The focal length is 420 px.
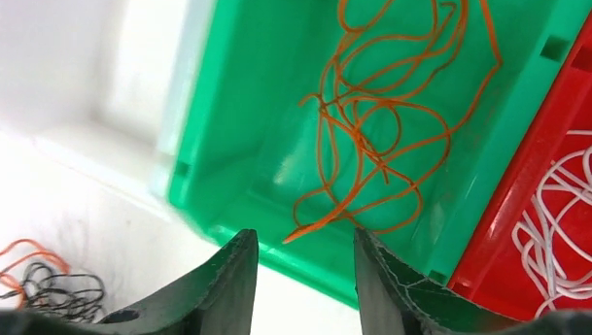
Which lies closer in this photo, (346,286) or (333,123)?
(346,286)

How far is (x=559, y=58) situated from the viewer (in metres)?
0.13

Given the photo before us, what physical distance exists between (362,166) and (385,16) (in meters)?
0.08

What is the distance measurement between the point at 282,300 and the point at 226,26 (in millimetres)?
179

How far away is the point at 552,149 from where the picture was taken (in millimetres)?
138

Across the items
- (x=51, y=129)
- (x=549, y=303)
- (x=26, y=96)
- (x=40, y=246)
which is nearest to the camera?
(x=549, y=303)

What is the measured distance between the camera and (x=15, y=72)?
221 mm

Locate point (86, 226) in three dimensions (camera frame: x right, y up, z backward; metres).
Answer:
(-0.152, -0.043, -0.306)

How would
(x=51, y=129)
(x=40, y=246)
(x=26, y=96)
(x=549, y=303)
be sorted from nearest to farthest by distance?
(x=549, y=303) → (x=26, y=96) → (x=51, y=129) → (x=40, y=246)

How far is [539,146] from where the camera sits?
13.8 centimetres

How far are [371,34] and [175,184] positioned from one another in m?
0.12

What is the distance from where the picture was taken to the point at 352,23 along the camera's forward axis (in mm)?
218

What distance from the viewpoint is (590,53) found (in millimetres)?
128

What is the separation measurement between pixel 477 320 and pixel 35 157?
32.5 centimetres

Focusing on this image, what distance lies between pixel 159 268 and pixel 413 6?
0.23 meters

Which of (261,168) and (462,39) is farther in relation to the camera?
(261,168)

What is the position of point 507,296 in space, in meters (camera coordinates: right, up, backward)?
(0.116, -0.071, -0.222)

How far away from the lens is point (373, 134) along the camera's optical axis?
0.745ft

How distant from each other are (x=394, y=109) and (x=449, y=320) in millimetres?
166

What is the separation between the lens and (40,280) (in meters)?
0.33

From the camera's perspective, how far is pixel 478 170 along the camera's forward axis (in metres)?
0.15

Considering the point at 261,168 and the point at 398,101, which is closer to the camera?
the point at 398,101

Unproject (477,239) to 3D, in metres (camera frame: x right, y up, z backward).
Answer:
(0.066, -0.026, -0.150)
